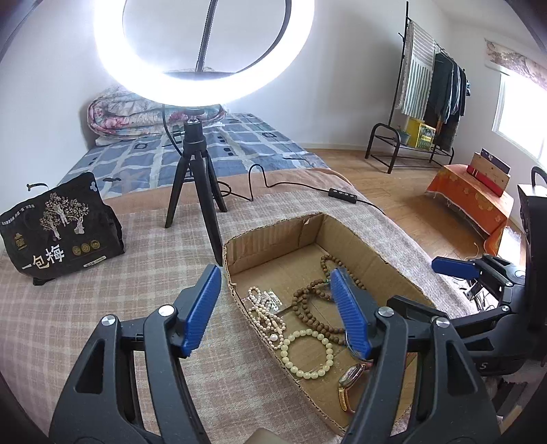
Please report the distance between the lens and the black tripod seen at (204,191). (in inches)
The distance between the lens and the black tripod seen at (204,191) is 10.6 inches.
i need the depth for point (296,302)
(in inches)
The camera sees point (296,302) at a depth of 9.4 inches.
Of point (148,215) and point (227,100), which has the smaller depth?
In the comparison between point (148,215) and point (227,100), the closer to the camera is point (227,100).
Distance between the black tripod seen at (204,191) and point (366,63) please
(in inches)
Taking depth into account, the black tripod seen at (204,191) and point (366,63) are 81.3 inches apart.
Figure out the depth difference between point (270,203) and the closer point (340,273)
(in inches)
The extra depth of point (270,203) over point (340,273) is 12.6 inches.
